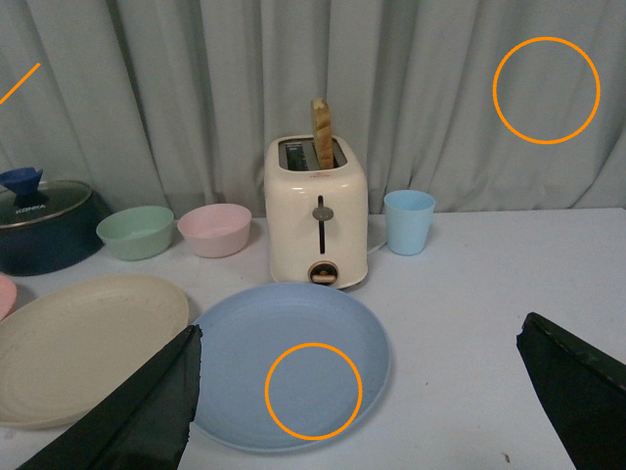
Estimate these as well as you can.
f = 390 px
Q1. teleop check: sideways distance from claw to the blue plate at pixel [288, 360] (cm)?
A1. 3.6 cm to the left

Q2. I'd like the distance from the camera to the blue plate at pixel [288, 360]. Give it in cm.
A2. 42.6 cm

